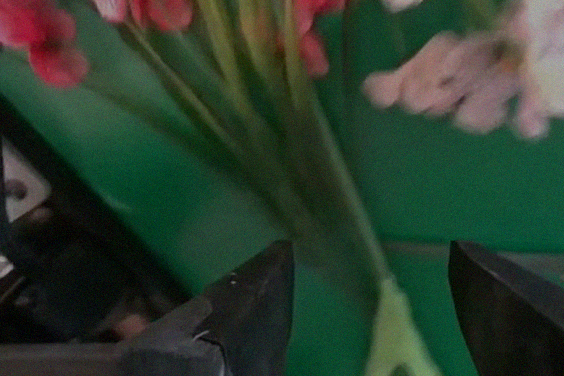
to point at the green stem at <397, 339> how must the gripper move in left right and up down right by 2.4 cm and down by 9.9 cm
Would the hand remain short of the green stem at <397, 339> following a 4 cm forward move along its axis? yes
